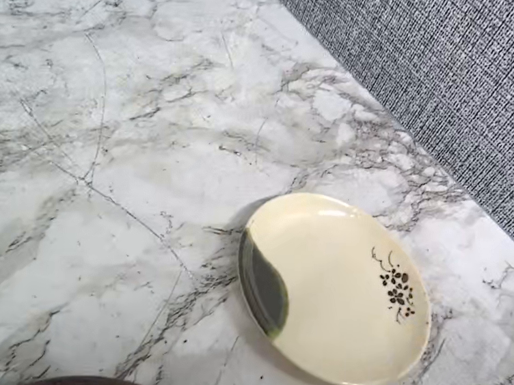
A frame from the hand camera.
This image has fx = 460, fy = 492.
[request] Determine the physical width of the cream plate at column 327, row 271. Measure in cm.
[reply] 14.6 centimetres.
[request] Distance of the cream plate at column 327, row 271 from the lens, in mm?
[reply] 333 millimetres.
